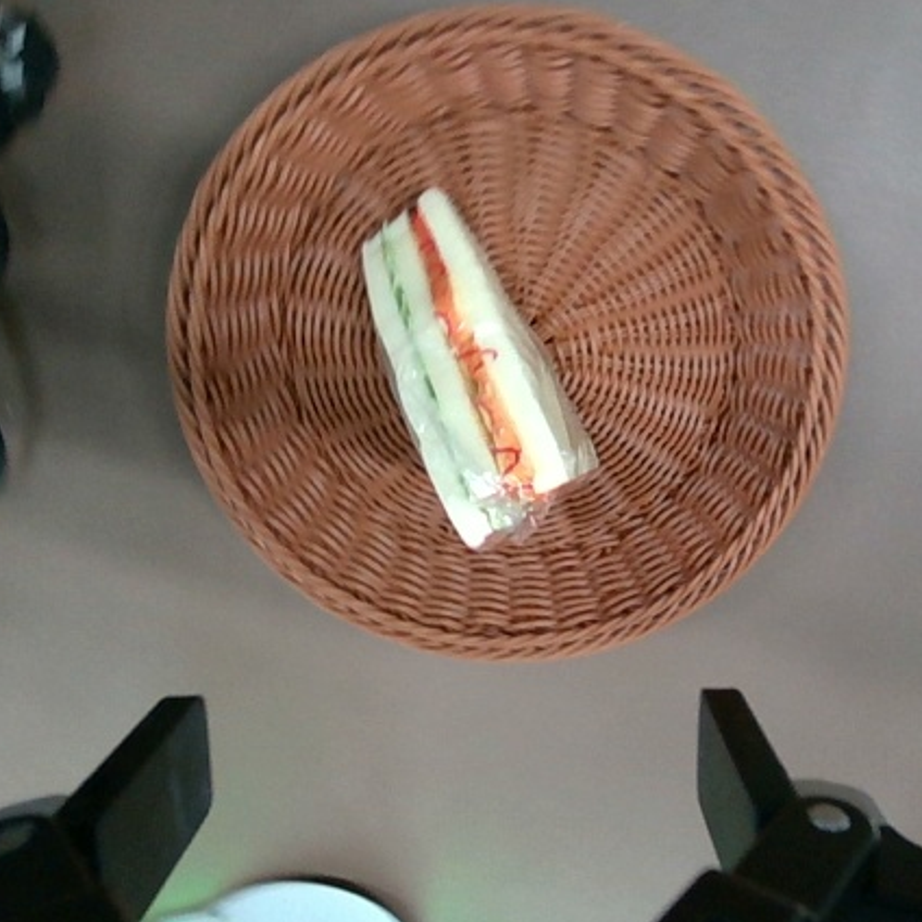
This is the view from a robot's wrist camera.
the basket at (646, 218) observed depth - 384 mm
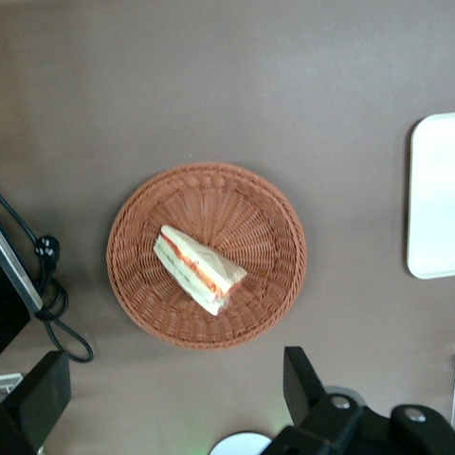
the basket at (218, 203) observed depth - 558 mm
